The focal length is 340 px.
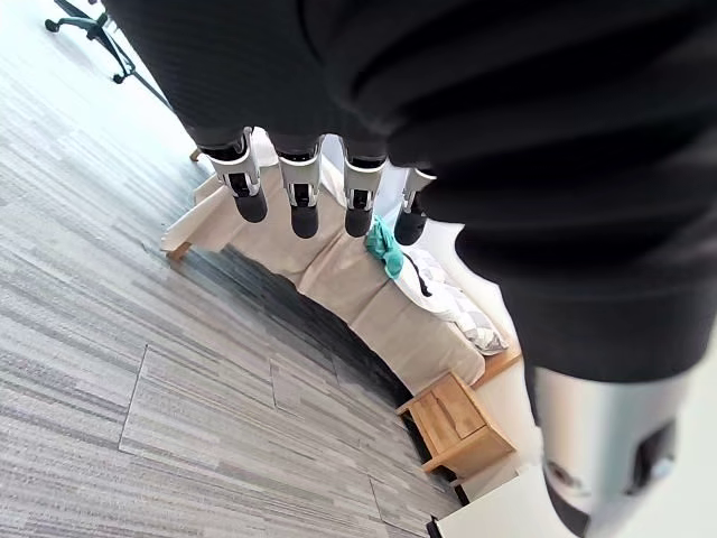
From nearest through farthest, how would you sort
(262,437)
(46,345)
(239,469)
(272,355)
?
1. (46,345)
2. (239,469)
3. (262,437)
4. (272,355)

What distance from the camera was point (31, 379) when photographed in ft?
1.963

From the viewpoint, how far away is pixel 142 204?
1.332 meters

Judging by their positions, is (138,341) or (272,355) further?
(272,355)

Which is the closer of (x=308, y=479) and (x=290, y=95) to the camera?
(x=290, y=95)

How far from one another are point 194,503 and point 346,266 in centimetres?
101.5

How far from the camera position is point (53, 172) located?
40.65 inches

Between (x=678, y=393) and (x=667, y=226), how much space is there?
0.136 feet

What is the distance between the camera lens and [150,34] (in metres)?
0.062

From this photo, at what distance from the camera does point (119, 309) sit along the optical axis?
873 mm

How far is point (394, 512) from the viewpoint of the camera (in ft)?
4.145

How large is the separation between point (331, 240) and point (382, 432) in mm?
963

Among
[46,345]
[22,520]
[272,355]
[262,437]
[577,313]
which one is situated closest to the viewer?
[577,313]

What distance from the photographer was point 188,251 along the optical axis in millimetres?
1352

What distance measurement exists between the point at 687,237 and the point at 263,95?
8.3cm

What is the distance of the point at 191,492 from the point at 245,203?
30.41 inches

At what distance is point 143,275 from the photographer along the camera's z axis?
104.8 centimetres

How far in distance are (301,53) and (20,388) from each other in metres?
0.807

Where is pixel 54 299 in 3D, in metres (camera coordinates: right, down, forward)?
(-0.689, 0.042, 0.744)

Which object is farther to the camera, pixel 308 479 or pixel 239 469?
pixel 308 479

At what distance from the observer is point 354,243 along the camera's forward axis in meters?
1.472

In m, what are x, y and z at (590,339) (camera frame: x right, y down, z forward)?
(0.044, 0.011, 0.066)

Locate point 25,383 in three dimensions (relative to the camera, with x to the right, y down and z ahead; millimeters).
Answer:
(-598, 180, 585)
